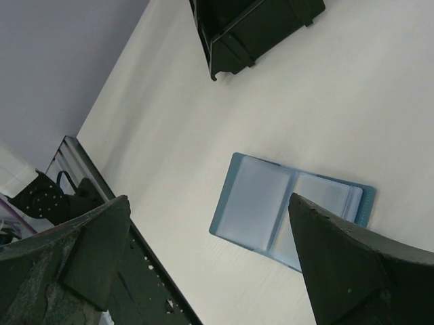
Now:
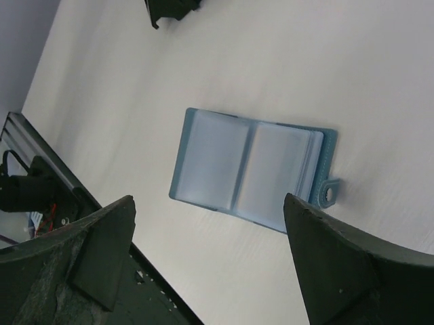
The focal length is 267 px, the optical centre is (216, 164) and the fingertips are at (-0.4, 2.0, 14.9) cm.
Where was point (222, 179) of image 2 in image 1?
[260, 221]
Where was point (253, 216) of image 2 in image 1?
[288, 260]
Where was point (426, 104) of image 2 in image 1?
out of view
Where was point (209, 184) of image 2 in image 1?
[248, 225]
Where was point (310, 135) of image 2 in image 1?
[349, 189]
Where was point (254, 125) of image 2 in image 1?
[295, 175]
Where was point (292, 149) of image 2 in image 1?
[331, 201]
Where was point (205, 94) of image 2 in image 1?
[252, 142]
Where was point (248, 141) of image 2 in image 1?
[288, 189]
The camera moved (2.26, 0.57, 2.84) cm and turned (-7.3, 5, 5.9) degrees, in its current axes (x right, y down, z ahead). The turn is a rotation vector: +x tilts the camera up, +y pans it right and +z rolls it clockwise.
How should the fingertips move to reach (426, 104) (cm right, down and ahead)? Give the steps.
In image 1: out of view, so can't triangulate
Estimated depth: about 20.3 cm
Right of the camera: about 16.2 cm
Down from the camera: about -4.7 cm
Offset = (right, down, depth) - fingertips = (16.2, -4.7, 20.3) - (-0.4, 2.0, 14.9) = (16.6, -6.7, 5.4) cm
If I closed now, would that point be between the fingertips? no
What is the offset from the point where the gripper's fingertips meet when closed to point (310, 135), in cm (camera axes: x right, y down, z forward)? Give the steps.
In image 1: (349, 189)
Lens distortion: small, but the parallax is too slight for a reliable depth
Estimated depth: about 24.0 cm
Right of the camera = (x - centre x) * depth / focal length = (310 - 216) * 24.0 / 267 = 8.4 cm
Down from the camera = (y - centre y) * depth / focal length = (135 - 164) * 24.0 / 267 = -2.6 cm
Offset = (right, down, depth) - fingertips = (8.4, -2.6, 24.0) - (-0.4, 2.0, 14.9) = (8.8, -4.6, 9.1) cm
If I closed now, would that point be between the fingertips? no
